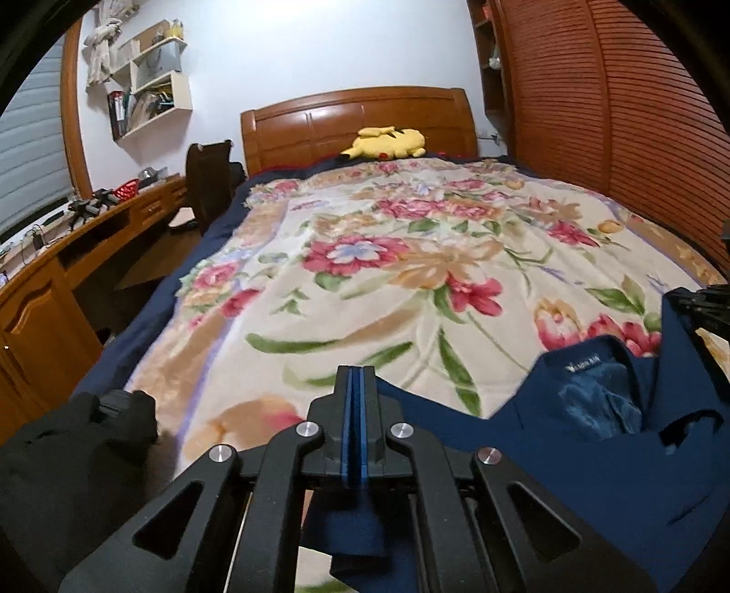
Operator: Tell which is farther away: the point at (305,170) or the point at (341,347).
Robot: The point at (305,170).
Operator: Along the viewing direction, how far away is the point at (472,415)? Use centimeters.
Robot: 22.4 centimeters.
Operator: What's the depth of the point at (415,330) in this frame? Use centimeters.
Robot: 33.0 centimeters.
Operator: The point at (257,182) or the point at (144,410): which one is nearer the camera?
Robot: The point at (144,410).
